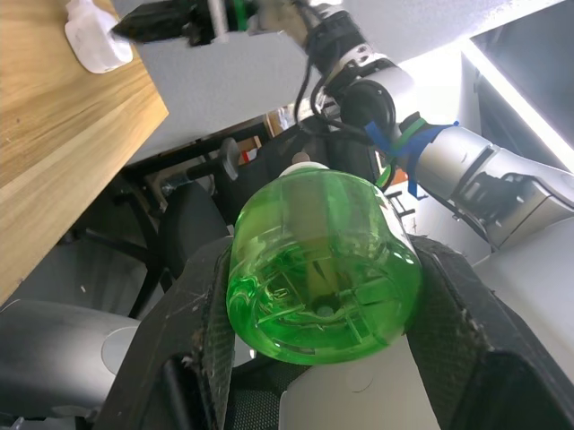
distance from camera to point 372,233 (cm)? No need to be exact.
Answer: 7
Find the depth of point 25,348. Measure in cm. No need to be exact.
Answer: 29
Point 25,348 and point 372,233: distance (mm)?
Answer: 345
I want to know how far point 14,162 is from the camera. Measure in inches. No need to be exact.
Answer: 10
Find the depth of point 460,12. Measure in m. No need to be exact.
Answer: 0.83
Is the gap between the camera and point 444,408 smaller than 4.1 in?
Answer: yes
